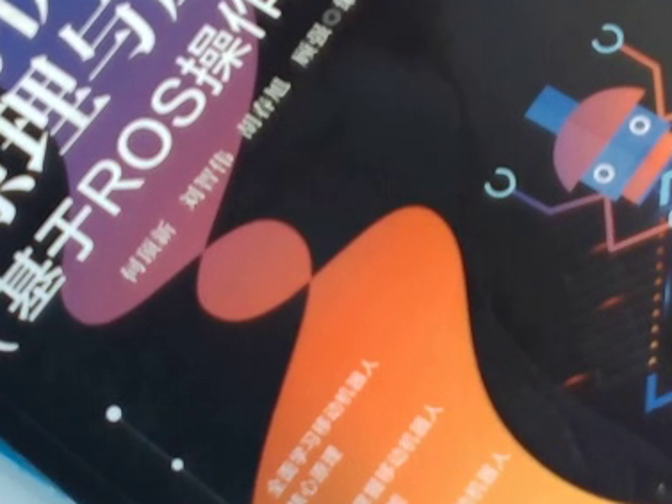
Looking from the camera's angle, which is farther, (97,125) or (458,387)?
(97,125)

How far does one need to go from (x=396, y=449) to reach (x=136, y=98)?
0.10 m

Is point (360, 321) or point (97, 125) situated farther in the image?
point (97, 125)

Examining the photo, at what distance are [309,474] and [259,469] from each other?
1.0cm

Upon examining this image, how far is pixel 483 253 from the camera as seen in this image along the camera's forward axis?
22.5cm

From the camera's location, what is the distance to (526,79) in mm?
237

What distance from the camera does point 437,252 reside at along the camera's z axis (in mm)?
226

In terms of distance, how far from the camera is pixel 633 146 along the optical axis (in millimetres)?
228

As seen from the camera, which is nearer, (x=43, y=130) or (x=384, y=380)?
(x=384, y=380)

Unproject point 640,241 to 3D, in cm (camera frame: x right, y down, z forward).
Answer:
(6.1, -0.2, 22.1)

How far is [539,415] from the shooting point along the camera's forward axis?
21.2 cm

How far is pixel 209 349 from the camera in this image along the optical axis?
22.7 centimetres

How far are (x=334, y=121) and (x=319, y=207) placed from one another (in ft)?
0.07

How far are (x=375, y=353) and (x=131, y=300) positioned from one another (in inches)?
2.16

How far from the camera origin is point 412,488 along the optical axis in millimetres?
210

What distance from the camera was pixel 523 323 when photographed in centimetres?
21.9

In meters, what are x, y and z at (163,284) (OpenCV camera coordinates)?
(-0.038, 0.007, 0.233)

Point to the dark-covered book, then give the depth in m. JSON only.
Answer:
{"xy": [453, 223], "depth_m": 0.228}
